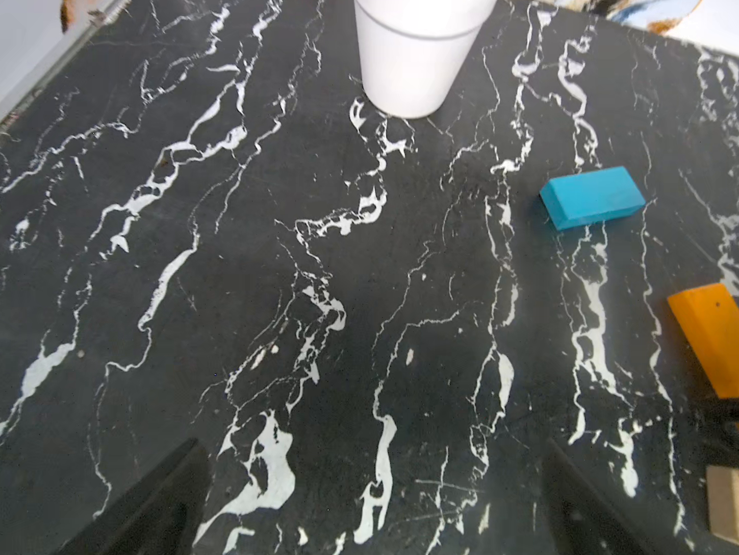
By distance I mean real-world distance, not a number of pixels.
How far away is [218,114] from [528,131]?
0.754 feet

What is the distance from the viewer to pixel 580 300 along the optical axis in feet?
0.689

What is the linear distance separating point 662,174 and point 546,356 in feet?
0.566

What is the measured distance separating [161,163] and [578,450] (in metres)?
0.293

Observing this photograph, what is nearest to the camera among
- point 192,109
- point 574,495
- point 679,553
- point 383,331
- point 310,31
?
point 679,553

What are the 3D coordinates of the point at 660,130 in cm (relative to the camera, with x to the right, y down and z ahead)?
(23.4, -11.1, 26.6)

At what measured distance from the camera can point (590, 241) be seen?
0.225 m

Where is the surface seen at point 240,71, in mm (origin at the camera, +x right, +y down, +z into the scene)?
(-98, -148, 257)

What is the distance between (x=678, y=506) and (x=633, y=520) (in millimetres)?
162

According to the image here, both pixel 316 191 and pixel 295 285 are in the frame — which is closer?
pixel 295 285

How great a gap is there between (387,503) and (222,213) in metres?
0.177

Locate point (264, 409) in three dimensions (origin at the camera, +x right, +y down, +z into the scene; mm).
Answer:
(-53, 62, 178)

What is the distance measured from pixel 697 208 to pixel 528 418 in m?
0.201

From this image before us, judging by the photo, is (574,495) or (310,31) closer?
(574,495)

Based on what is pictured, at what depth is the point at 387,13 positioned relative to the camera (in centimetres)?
18.1

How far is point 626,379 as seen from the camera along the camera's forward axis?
0.640ft

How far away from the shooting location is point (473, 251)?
0.217 metres

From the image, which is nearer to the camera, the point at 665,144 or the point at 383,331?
the point at 383,331

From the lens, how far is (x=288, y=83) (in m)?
0.257

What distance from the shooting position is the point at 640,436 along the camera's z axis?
0.185m

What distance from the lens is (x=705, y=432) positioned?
188 millimetres

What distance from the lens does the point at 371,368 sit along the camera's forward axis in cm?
18.8

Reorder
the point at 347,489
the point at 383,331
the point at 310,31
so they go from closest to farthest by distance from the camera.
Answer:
1. the point at 347,489
2. the point at 383,331
3. the point at 310,31
